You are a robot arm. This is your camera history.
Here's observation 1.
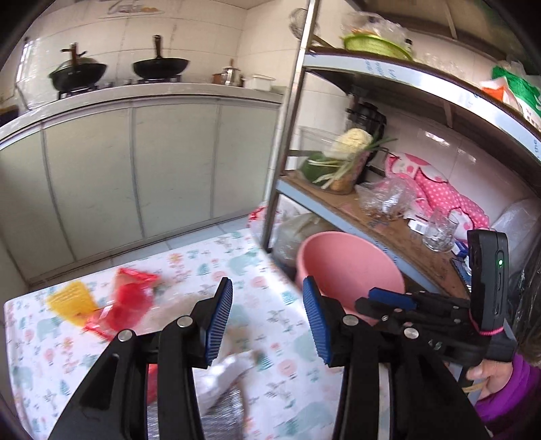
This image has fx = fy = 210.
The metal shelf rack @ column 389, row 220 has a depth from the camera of 47.7 cm.
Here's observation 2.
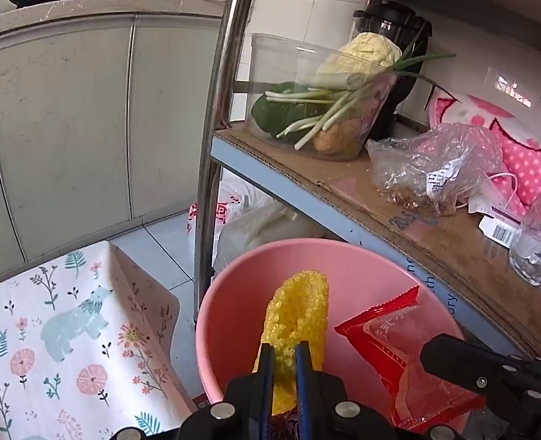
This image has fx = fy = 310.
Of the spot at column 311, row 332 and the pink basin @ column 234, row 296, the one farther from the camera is the pink basin @ column 234, row 296.
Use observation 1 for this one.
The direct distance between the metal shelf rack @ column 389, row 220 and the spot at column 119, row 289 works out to 57.9 cm.
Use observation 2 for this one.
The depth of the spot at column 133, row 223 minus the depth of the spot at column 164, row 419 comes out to 85.4 cm.
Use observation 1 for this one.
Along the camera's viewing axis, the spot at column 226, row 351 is 20.0 cm out.
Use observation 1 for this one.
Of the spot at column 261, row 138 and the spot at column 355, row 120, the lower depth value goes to the spot at column 355, row 120.
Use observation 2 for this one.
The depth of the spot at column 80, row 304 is 19.0 cm.
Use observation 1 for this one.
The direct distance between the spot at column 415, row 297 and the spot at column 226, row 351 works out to 21.9 cm.
